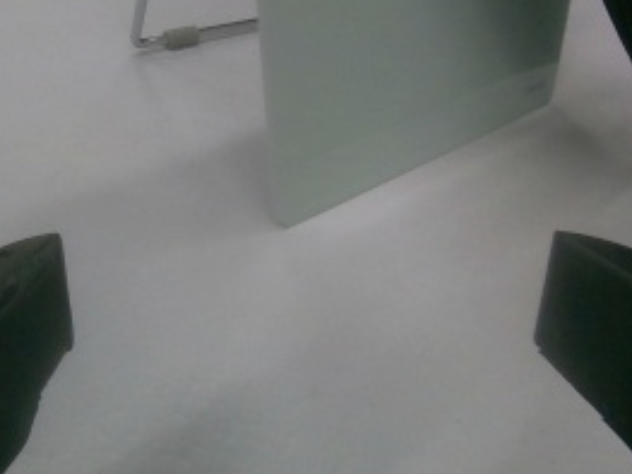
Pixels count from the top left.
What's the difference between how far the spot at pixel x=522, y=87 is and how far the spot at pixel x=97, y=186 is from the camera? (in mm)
97 mm

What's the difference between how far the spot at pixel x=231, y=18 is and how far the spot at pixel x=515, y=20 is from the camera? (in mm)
67 mm

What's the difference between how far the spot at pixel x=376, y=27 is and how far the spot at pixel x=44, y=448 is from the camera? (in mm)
69 mm

